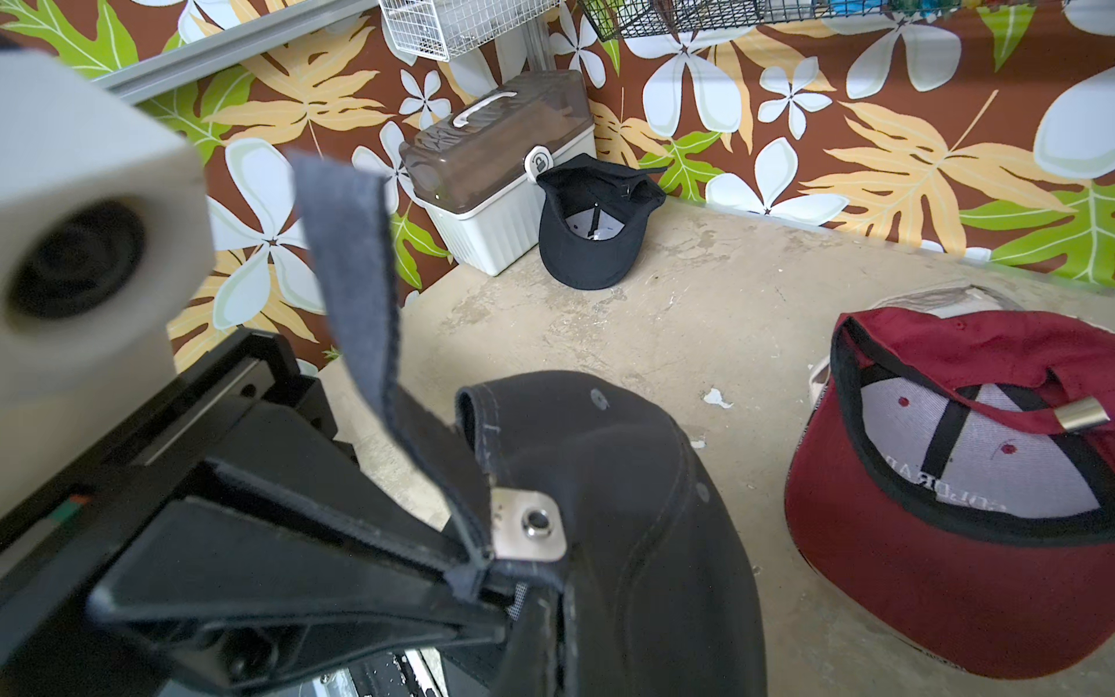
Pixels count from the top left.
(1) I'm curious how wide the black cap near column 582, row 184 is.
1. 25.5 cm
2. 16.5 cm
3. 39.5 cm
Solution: 2
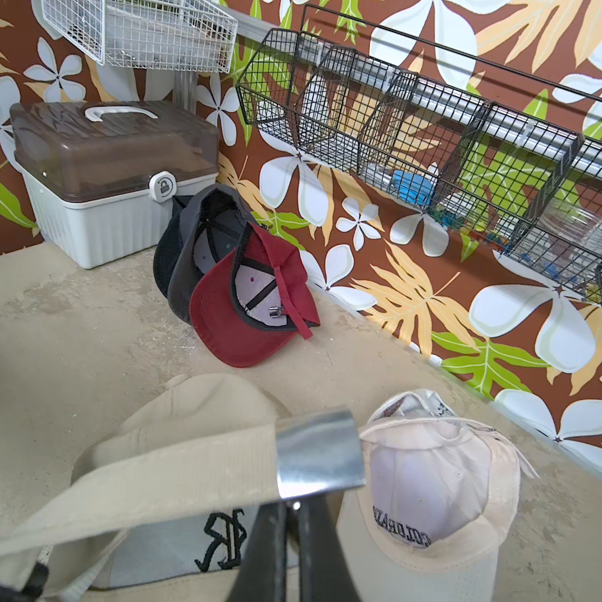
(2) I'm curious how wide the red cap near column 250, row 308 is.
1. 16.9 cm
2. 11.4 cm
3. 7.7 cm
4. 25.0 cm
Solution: 1
